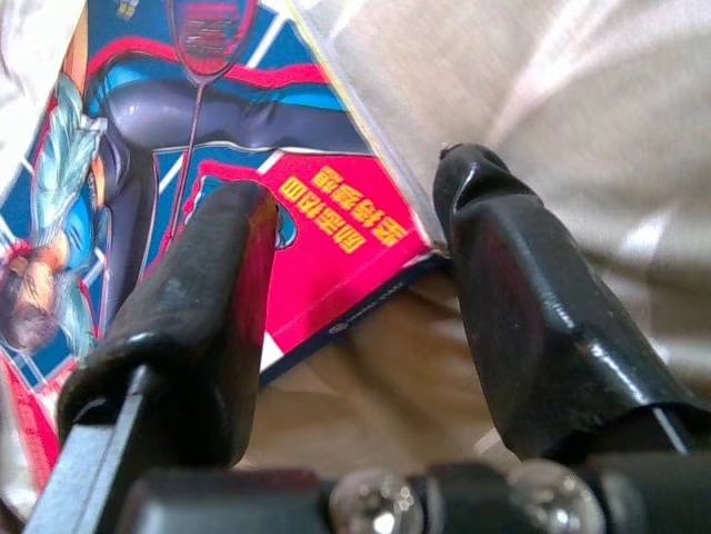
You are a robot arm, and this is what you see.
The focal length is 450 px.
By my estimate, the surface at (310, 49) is 12.0 centimeters from the camera.
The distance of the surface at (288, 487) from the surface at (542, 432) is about 3.6 centimeters.
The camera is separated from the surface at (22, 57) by 20.0 centimeters.
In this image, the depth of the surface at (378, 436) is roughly 11.7 centimeters.
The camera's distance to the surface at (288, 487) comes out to 4.8 centimeters.
